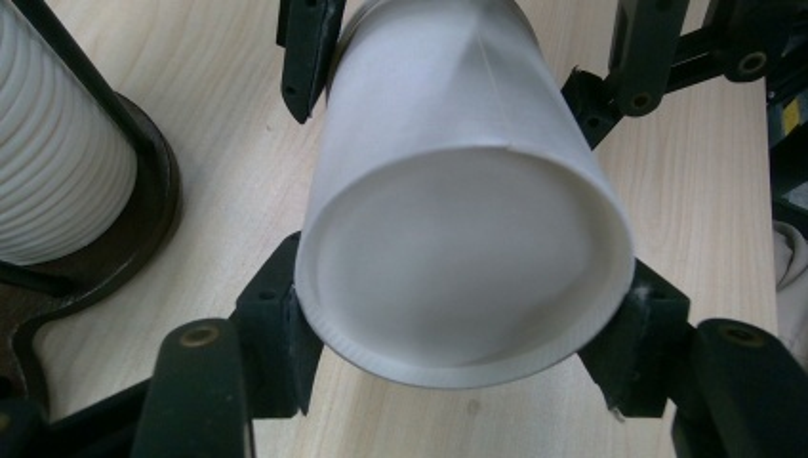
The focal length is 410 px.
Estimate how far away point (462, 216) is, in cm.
6.7
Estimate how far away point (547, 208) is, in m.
0.07
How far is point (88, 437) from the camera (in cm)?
6.0
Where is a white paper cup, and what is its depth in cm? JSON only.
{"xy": [464, 271], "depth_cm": 7.2}
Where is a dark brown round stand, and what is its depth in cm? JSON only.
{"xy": [96, 270], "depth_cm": 16.1}
